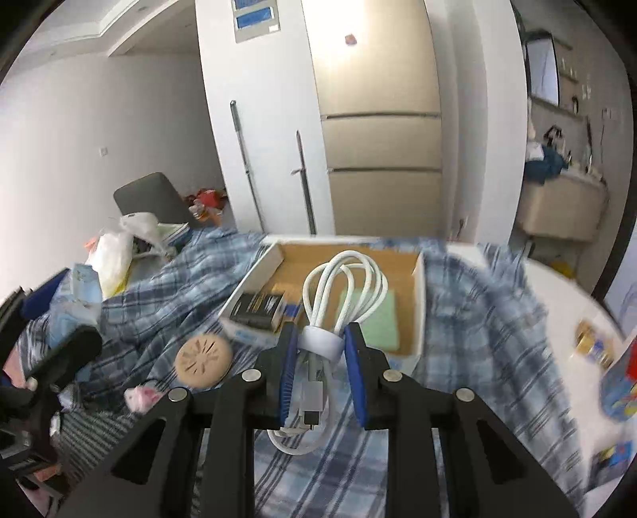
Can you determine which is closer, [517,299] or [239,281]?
[517,299]

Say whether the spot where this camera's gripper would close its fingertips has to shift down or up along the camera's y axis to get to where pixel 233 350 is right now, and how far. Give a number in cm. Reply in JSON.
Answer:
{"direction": "down", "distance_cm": 7.2}

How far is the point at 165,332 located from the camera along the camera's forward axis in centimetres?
31.1

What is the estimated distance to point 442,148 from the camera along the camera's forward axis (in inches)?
34.48

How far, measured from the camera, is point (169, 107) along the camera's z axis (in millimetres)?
2211

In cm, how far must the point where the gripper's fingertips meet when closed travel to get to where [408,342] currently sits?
19.0

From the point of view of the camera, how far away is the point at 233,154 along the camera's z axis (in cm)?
162.4

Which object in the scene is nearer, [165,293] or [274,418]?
[274,418]

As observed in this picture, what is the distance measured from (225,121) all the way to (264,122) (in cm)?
32.4

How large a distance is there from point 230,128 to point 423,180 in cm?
137.3

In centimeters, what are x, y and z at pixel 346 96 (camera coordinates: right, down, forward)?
(12.1, -71.1, 84.3)

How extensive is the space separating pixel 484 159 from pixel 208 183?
11.100 feet

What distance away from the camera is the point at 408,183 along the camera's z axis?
1012 millimetres

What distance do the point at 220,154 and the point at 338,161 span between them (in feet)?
3.639

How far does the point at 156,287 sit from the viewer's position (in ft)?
1.203

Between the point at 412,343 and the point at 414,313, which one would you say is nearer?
the point at 412,343

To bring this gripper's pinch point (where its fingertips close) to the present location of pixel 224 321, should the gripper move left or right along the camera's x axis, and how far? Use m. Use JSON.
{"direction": "left", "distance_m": 0.118}

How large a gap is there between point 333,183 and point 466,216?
0.853 m

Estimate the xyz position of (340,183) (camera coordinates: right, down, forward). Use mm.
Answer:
(107, -386, 1097)

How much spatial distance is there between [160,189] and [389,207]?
108.0cm

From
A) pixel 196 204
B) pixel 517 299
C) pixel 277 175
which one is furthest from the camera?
pixel 196 204

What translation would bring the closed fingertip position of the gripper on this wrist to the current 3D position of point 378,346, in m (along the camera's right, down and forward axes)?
(0.062, 0.047, 0.111)

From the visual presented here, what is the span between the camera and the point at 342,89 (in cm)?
83.0

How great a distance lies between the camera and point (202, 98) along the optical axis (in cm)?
267.2

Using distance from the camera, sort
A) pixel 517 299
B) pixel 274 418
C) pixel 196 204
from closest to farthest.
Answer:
pixel 274 418 < pixel 517 299 < pixel 196 204

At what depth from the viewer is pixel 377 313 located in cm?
28.2

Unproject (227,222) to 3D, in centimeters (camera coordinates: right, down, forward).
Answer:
(-99.5, -48.3, 256.2)
